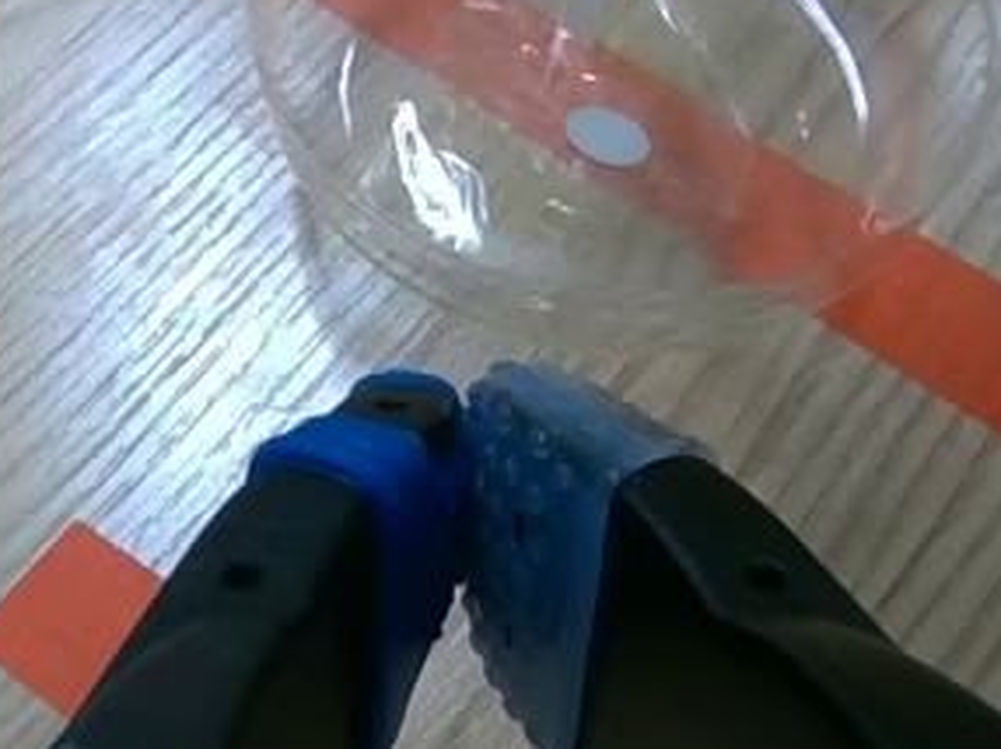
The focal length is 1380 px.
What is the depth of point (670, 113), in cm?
19.7
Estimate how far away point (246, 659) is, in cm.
8.3
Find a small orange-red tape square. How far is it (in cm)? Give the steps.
Pixel: (50, 635)
Endpoints: (19, 678), (118, 546)
Size in pixels = √((118 - 19)² + (678 - 546)²) = 165 px
Real size ≈ 2.0 cm
Depth = focal length · real size / size in pixels = 1380 · 2.0 / 165 = 16.7 cm
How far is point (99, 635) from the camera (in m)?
0.167
